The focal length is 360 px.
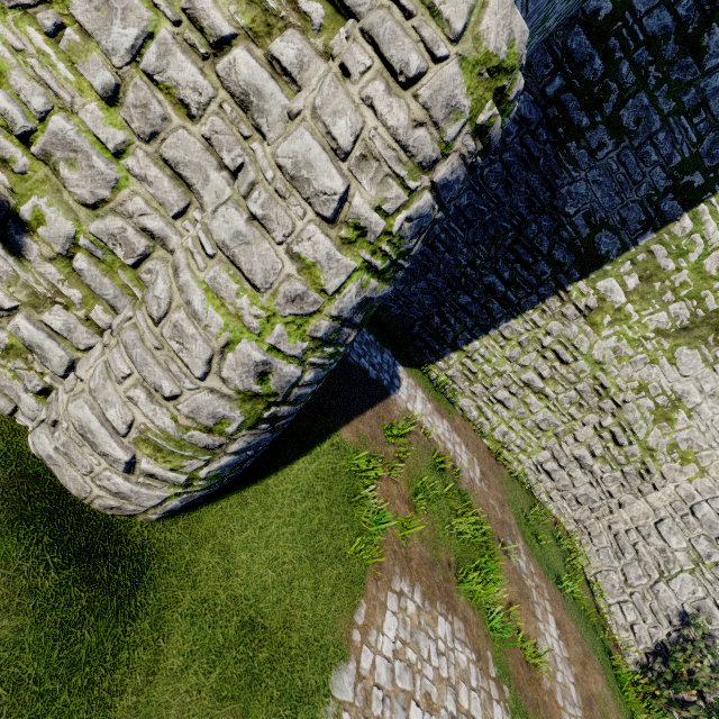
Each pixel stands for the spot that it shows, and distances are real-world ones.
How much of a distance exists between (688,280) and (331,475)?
40.2ft

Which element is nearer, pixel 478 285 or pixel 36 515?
pixel 36 515

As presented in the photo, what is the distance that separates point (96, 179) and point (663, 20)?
12727mm

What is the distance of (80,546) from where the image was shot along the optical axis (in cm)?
339

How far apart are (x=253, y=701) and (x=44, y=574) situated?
2366mm

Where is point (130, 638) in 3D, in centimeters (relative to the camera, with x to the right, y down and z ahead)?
(-214, 261, 337)

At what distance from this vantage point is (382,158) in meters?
2.66

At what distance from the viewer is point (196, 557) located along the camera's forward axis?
429 cm

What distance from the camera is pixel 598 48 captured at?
893cm

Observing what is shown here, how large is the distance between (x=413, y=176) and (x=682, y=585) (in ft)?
52.0

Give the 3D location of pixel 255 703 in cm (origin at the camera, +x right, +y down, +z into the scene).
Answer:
(-105, 348, 363)

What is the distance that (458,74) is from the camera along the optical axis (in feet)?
8.27

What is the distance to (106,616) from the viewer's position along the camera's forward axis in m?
3.28

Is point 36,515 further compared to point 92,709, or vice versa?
point 36,515

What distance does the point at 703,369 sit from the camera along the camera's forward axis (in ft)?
39.2

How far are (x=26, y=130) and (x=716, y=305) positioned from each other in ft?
52.1

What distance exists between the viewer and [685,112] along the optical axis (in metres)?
9.20

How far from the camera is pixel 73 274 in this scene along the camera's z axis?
3.28 m

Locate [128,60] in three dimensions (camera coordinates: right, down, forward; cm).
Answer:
(-175, -226, 272)

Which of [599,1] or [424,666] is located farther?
[599,1]

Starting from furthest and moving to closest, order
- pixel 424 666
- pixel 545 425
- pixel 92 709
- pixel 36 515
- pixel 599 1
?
pixel 545 425 → pixel 599 1 → pixel 424 666 → pixel 36 515 → pixel 92 709

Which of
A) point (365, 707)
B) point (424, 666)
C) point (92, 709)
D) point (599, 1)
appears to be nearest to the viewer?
point (92, 709)

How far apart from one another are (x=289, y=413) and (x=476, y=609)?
641 centimetres
